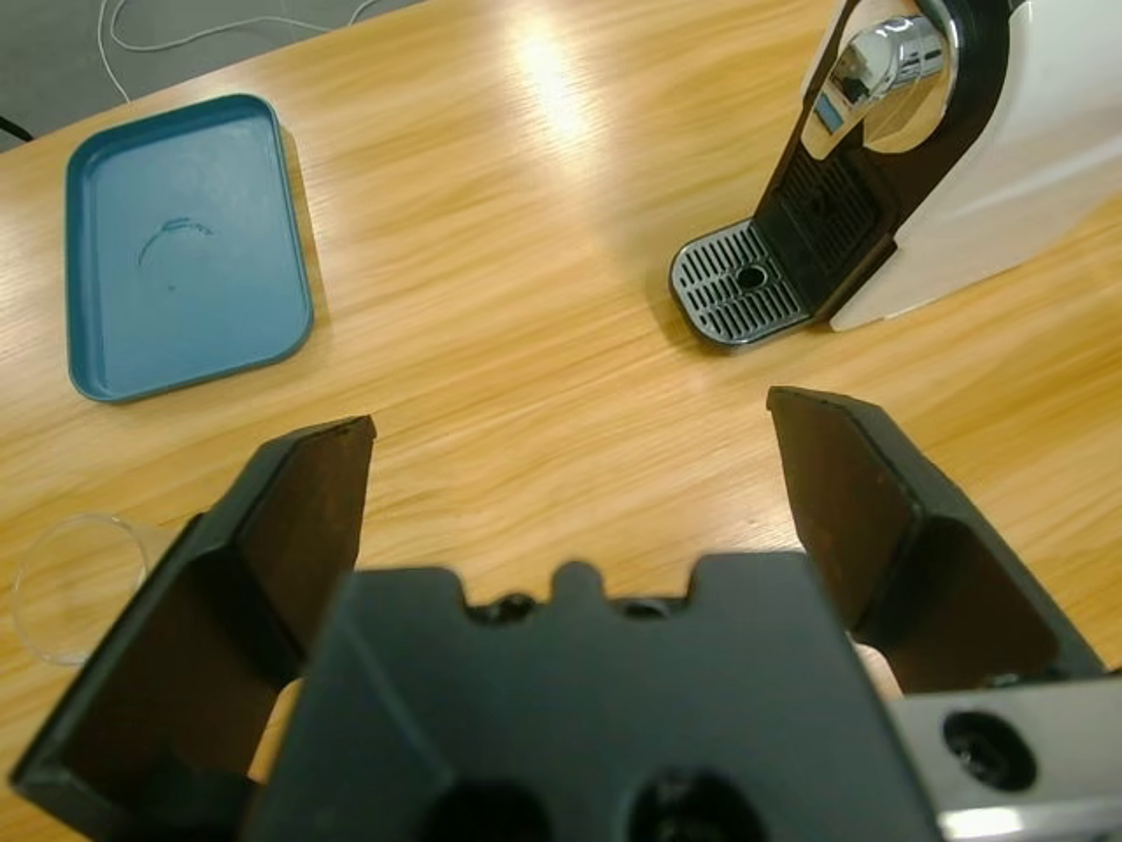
Give me the width of the blue tray at [184, 258], please. (in centimetres) Round it. Tell me briefly. Close to 17 cm.
